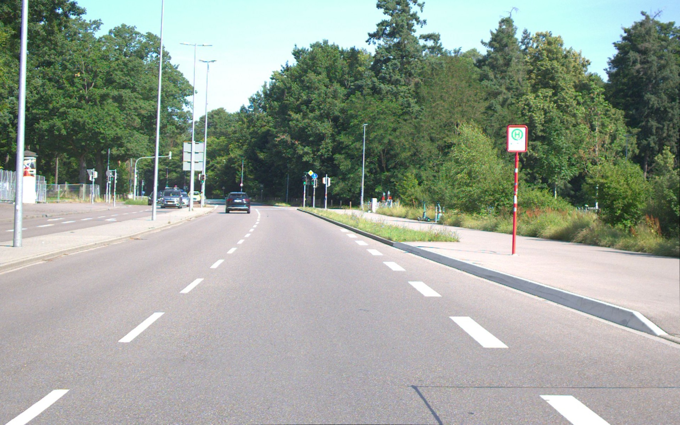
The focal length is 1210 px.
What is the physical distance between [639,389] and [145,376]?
4102 millimetres

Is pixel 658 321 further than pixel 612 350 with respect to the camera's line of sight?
Yes

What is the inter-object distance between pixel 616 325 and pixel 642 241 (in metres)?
22.1

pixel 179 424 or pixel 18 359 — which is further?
pixel 18 359

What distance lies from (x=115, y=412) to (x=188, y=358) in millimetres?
2663

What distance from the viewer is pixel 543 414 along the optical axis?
28.8ft

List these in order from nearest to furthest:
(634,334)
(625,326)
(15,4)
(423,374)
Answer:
(423,374), (634,334), (625,326), (15,4)

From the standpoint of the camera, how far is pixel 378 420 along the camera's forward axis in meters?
8.29

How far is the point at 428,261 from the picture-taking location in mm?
27763

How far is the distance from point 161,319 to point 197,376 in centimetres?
446

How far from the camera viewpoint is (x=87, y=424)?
8.05 meters

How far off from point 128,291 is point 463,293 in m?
5.19

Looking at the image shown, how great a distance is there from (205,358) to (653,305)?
7.07m

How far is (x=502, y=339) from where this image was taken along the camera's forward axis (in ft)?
43.1

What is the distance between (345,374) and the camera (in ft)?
34.1

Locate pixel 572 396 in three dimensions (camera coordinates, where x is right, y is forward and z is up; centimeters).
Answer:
(183, 944, -145)

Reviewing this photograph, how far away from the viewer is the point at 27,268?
76.6 ft

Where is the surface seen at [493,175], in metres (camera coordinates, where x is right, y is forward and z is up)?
(8.41, 65.42, 1.74)

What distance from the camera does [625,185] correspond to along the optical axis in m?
39.8

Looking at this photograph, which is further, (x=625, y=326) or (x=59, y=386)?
(x=625, y=326)

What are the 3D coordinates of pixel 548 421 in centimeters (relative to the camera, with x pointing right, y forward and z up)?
(146, 841, -147)

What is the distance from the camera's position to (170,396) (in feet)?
30.4

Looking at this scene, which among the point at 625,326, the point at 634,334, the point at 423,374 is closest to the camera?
the point at 423,374
